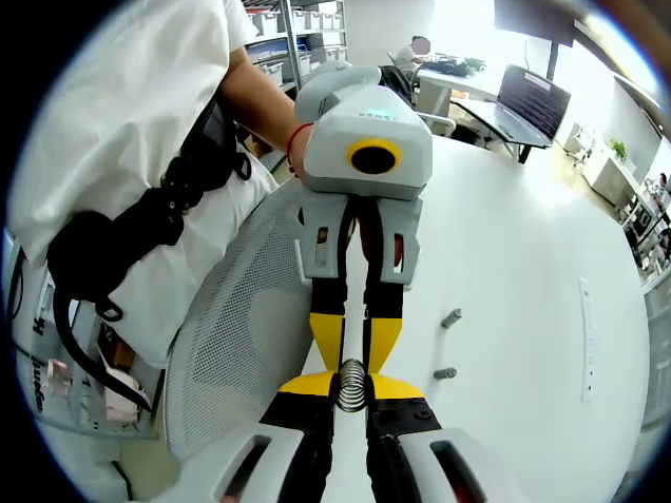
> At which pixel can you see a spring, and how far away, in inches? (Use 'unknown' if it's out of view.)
(x=351, y=383), 3.9 inches
